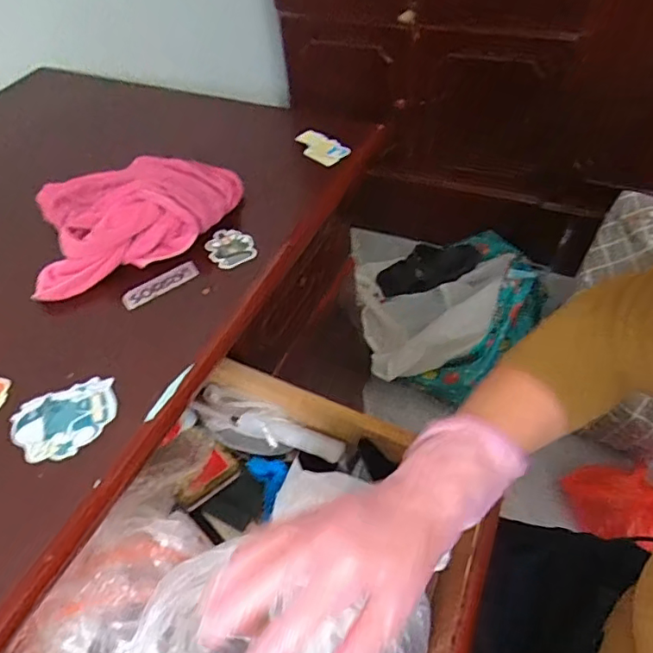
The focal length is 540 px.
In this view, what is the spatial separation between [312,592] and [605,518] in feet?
3.052

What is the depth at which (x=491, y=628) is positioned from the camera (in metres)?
0.504

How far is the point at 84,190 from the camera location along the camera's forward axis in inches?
23.67

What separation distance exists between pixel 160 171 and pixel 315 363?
78.6 centimetres

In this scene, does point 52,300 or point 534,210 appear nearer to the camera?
point 52,300

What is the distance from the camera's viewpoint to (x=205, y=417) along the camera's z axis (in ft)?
1.898

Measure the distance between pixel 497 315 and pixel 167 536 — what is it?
90.0cm

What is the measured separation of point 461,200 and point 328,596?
4.583 feet

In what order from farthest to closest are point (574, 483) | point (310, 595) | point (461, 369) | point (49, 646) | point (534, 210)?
point (534, 210) → point (461, 369) → point (574, 483) → point (49, 646) → point (310, 595)

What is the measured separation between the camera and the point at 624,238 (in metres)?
1.047

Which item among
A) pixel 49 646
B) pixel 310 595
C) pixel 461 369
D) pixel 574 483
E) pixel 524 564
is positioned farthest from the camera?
pixel 461 369

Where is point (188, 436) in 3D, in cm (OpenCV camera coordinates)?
(-15.0, 12.0, 58.4)

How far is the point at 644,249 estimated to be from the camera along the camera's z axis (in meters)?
1.022

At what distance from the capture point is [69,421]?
16.97 inches

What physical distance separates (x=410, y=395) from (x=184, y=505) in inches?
32.54

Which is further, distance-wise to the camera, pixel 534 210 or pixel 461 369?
pixel 534 210

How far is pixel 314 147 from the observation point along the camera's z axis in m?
0.663

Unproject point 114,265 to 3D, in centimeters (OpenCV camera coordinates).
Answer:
(-20.7, -6.0, 52.9)

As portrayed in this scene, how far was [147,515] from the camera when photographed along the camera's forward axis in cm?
48.4

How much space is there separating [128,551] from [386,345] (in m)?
0.967

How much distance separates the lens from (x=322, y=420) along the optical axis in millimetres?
557

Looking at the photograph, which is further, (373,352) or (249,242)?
(373,352)

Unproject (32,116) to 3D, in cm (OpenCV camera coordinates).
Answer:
(-45.8, -32.6, 85.2)
